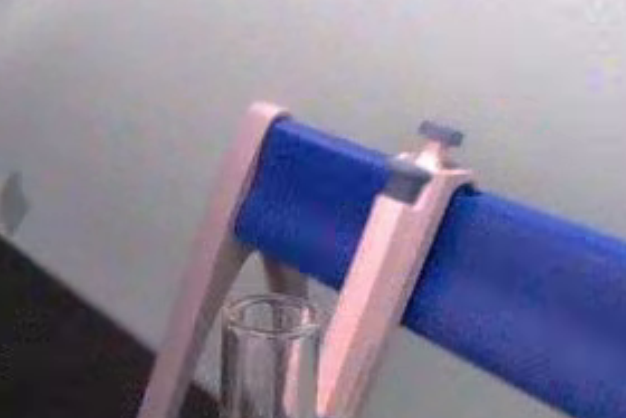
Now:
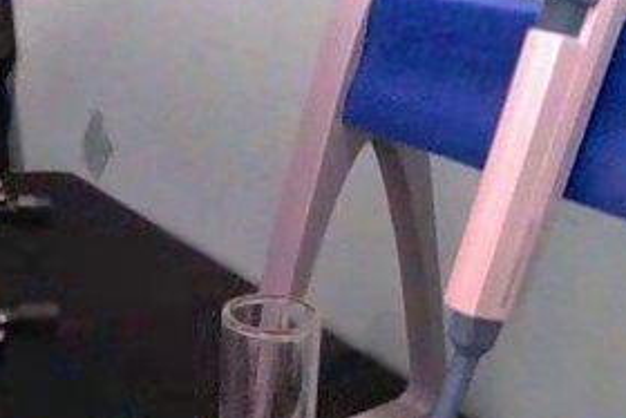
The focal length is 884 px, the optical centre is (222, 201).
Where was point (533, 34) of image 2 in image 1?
[381, 199]
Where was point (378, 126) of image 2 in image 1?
[262, 241]
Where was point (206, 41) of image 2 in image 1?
[123, 124]
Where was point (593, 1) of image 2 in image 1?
[428, 178]
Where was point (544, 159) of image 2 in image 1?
[386, 297]
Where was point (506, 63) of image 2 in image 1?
[362, 213]
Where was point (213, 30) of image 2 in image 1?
[130, 115]
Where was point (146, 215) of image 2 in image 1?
[55, 274]
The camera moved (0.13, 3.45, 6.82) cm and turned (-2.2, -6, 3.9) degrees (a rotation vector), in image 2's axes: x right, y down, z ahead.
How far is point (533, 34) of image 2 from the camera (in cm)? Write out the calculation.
In image 1: (381, 199)
Lens distortion: small
Corrected for the turn = (381, 199) rotated by (2.2, 6, -3.9) degrees = (477, 150)
Disparity in y = 150 - 34 = 116 px
Pixels from centre = 150 - 201 = -51 px
Depth = (focal length * move down - pixels from centre * move ahead) / disparity = (884 * 3.45 - (-51) * 6.82) / 116 = (3049.8 - (-347.82)) / 116 = 3397.62 / 116 = 29.3 cm
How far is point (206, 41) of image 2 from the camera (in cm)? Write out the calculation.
In image 1: (123, 124)
Lens distortion: small
Corrected for the turn = (123, 124) rotated by (2.2, 6, -3.9) degrees = (210, 94)
Disparity in y = 94 - 41 = 53 px
Pixels from centre = 94 - 201 = -107 px
Depth = (focal length * move down - pixels from centre * move ahead) / disparity = (884 * 3.45 - (-107) * 6.82) / 53 = (3049.8 - (-729.74)) / 53 = 3779.54 / 53 = 71.3 cm
